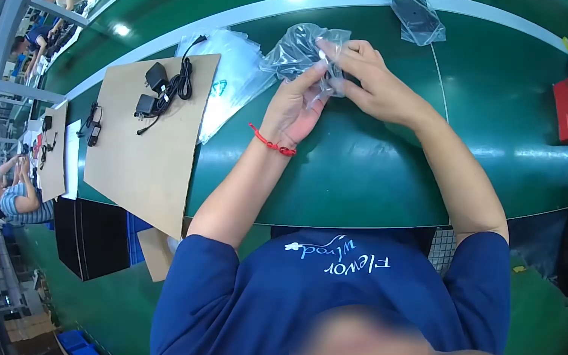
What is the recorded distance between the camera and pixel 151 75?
42.6cm

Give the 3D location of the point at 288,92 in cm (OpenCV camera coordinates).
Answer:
(0.6, -10.8, 27.9)

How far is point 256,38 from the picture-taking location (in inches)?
15.30

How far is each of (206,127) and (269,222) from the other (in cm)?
20.8

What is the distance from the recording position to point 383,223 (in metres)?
0.328

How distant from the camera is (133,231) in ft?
3.751

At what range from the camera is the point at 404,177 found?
0.324 metres

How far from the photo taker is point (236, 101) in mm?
396

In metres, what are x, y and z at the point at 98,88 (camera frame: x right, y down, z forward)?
(-0.611, -0.293, 0.538)

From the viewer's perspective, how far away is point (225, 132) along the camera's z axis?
1.327ft

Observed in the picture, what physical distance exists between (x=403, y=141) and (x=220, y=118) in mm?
319

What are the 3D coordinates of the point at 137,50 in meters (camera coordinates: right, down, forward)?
(-0.409, -0.357, 0.484)

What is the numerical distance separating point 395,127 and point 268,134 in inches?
7.94

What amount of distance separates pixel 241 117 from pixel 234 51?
0.139 metres

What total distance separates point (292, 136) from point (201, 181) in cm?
21.3

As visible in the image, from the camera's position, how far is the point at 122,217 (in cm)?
105.6

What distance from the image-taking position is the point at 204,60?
41.0cm

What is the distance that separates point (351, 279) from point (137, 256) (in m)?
1.406
